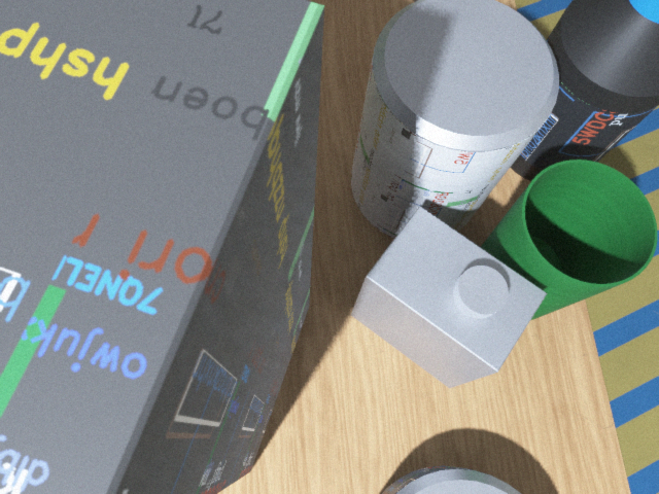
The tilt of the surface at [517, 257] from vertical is 2 degrees.
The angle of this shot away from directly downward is 19 degrees.
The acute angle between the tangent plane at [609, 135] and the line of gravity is 0 degrees.
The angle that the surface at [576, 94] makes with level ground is 89 degrees.
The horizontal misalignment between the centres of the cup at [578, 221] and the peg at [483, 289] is 0.054 metres.
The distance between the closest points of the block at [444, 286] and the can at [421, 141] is 0.010 metres.
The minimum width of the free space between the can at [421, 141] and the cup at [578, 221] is 0.011 metres.
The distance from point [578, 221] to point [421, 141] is 0.110 metres.
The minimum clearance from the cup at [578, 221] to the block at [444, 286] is 0.005 metres.
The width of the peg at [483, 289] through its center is 0.020 metres.
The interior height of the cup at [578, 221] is 0.075 metres.
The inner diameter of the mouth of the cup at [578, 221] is 0.053 metres.
